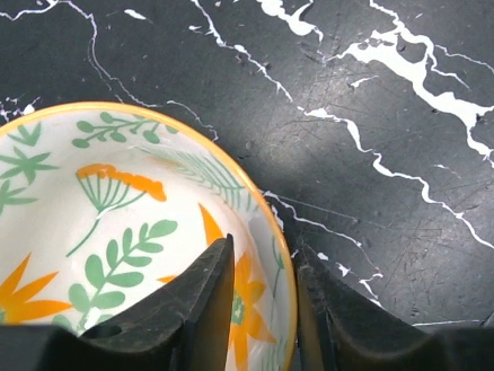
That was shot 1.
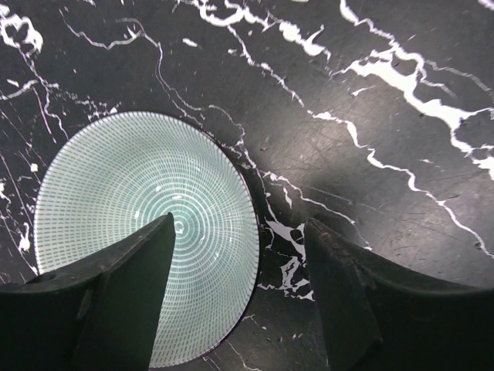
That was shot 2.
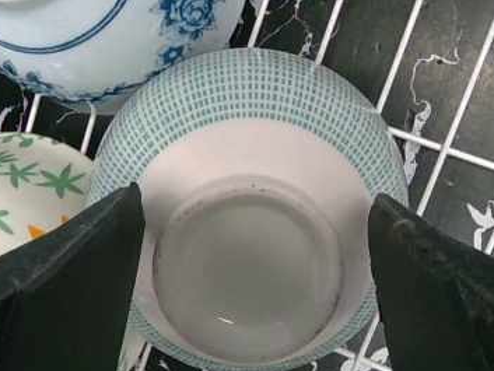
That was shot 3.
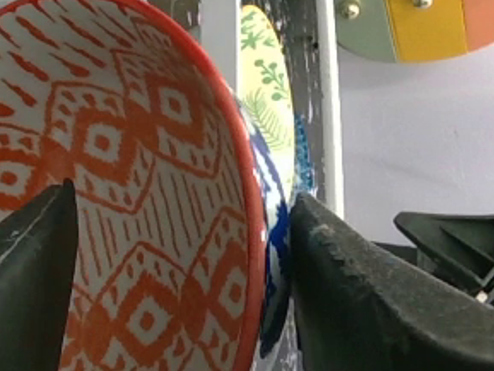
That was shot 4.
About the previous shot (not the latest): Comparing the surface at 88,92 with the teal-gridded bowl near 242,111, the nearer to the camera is the teal-gridded bowl near 242,111.
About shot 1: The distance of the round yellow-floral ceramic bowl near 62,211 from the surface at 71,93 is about 0.066 m.
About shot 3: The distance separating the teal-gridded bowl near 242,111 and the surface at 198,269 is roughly 0.043 m.
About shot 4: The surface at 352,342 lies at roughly 0.097 m from the camera.
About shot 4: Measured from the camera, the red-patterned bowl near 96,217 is 0.178 m away.
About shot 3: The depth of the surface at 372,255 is 0.141 m.
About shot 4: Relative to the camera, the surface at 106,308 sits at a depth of 0.173 m.
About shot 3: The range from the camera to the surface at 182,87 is 0.157 m.
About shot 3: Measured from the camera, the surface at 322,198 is 0.143 m away.
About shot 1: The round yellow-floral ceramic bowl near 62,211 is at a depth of 0.168 m.
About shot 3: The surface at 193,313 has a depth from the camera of 0.145 m.
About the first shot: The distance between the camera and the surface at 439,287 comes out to 0.187 m.
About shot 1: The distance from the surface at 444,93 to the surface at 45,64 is 0.179 m.
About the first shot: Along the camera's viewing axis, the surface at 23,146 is 0.141 m out.
